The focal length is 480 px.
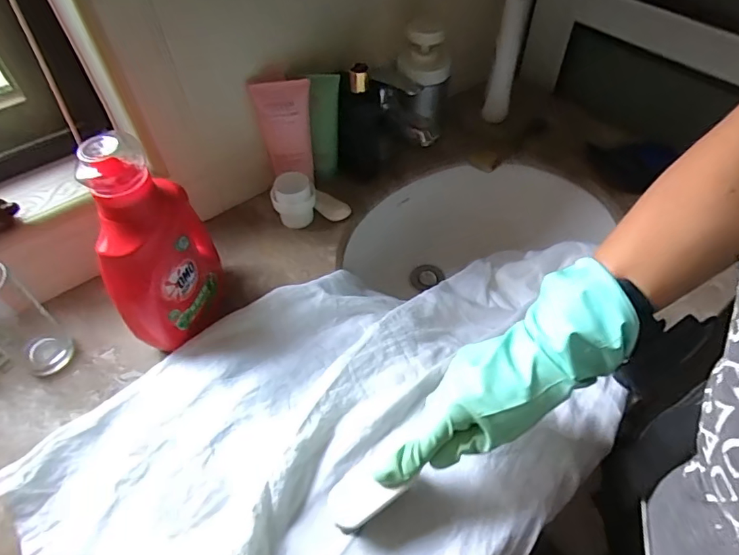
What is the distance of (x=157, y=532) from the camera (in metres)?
0.420

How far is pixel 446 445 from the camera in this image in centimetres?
39.4

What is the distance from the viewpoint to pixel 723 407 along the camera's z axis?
9.78 inches

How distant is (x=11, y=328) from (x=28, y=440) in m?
0.131

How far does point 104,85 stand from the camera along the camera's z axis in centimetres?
53.5

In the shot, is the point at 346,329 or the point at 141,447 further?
the point at 346,329

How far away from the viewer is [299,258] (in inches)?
25.14

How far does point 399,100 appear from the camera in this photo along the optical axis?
67.8 cm

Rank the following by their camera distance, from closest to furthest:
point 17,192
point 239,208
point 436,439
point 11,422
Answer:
point 436,439, point 11,422, point 17,192, point 239,208

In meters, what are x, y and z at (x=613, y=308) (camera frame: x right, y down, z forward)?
(0.177, 0.023, 0.345)

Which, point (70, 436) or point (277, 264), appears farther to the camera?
point (277, 264)

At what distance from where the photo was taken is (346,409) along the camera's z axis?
19.31 inches

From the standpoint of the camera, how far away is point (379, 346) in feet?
1.743

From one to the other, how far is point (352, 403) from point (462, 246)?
408 millimetres

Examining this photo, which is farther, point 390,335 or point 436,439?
point 390,335

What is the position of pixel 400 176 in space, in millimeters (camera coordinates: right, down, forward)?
(48, -158, 747)

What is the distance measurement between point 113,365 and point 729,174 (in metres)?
0.609

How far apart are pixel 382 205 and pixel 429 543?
484mm

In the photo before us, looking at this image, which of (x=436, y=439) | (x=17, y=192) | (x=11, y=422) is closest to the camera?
(x=436, y=439)

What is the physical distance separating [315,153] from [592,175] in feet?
1.372

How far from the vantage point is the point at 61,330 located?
566mm

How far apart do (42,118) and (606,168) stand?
30.53 inches

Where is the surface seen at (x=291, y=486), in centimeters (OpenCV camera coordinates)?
(-7.2, 19.4, 44.0)
